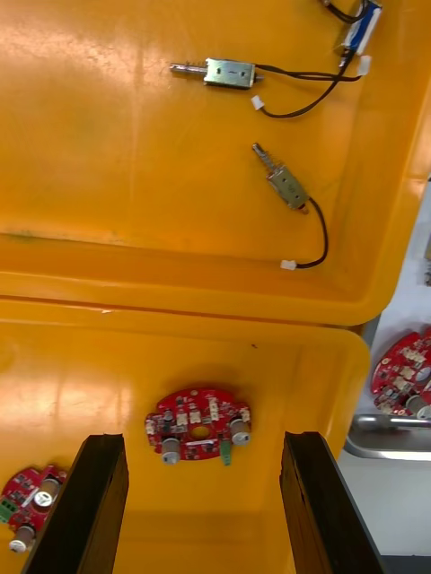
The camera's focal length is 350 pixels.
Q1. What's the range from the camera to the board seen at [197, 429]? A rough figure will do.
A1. 31 centimeters

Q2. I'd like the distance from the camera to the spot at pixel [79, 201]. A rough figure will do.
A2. 25 centimeters

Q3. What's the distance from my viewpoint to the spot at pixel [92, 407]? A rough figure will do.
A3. 30 centimeters

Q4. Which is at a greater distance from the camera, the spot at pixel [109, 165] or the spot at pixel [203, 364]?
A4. the spot at pixel [203, 364]

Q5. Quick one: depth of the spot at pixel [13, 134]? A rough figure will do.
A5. 23 centimeters

